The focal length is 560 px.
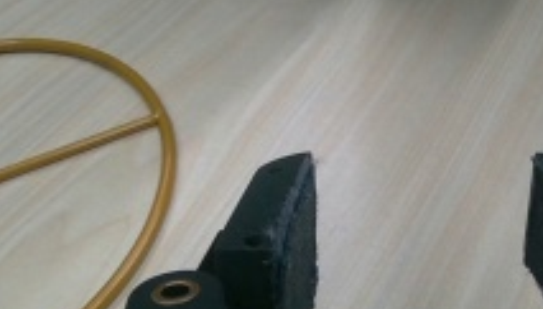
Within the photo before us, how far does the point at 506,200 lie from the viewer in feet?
0.61

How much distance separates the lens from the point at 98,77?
9.97 inches

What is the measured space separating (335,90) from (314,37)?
34 millimetres

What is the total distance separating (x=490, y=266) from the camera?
0.568ft

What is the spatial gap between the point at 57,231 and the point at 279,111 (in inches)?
3.58

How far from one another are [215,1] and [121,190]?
0.352ft

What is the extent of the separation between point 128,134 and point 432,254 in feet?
0.42

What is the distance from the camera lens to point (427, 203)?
191 mm

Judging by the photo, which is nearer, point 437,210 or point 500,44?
point 437,210

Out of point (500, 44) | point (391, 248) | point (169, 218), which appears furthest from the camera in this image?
point (500, 44)

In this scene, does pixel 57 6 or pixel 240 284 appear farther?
pixel 57 6

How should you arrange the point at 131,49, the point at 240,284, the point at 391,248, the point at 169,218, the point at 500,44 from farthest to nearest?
the point at 131,49 > the point at 500,44 > the point at 169,218 > the point at 391,248 > the point at 240,284

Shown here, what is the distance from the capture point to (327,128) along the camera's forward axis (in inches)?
8.57

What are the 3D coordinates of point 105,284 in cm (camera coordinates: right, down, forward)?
(-5.2, 4.2, 19.2)

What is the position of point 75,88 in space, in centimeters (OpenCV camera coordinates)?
(-8.0, -2.8, 25.2)

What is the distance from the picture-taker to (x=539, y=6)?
0.24 m

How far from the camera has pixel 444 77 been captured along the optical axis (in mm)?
225

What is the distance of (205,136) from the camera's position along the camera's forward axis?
0.23 metres

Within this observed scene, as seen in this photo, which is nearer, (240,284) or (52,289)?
(240,284)

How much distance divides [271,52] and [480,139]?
9.9 cm

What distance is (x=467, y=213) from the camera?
18.6cm

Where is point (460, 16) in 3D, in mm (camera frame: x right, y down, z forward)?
(87, -64, 245)
